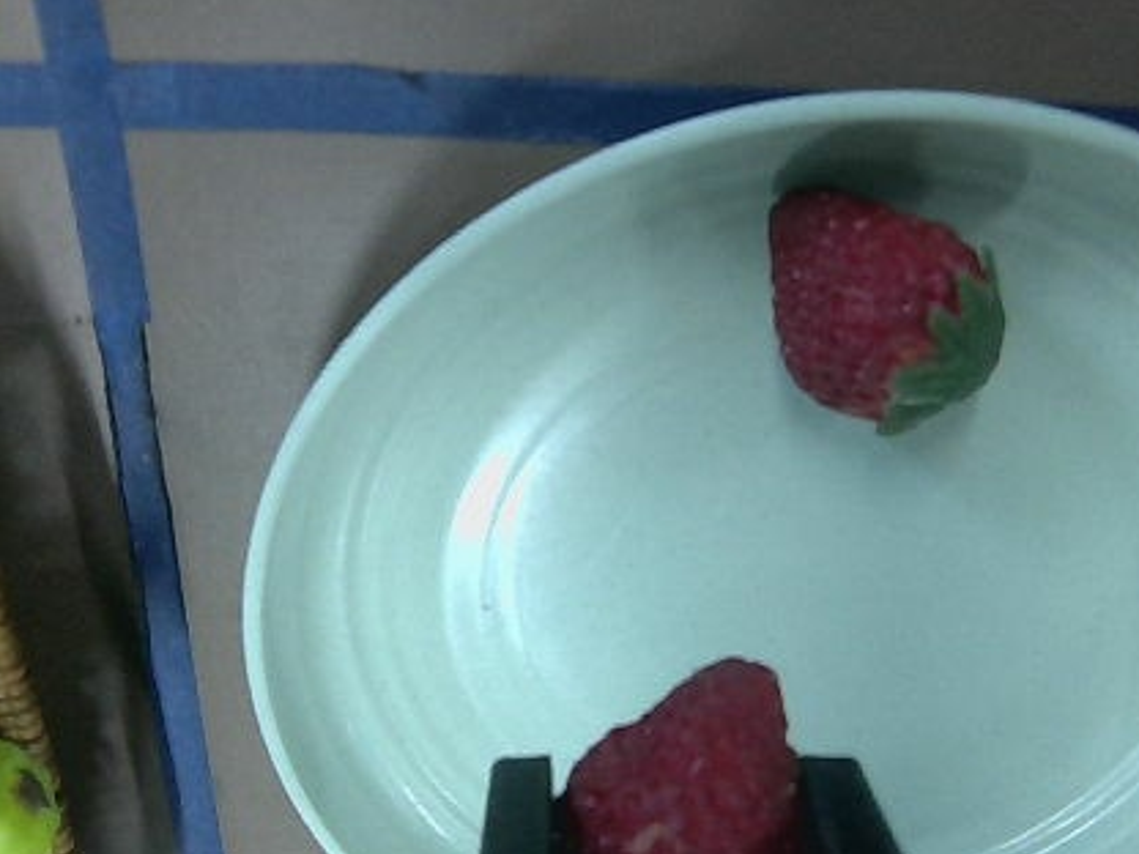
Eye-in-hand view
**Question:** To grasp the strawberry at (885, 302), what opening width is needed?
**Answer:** 0.031 m.

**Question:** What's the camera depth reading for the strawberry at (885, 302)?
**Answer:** 0.176 m.

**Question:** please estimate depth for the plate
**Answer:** 0.231 m.

